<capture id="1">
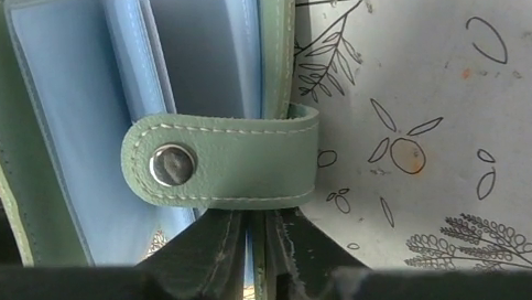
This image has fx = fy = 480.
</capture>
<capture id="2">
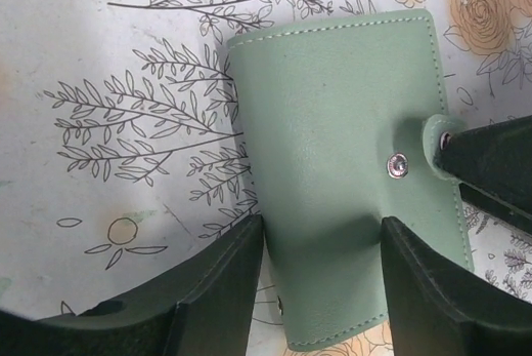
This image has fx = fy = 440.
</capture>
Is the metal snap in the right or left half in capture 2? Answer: right
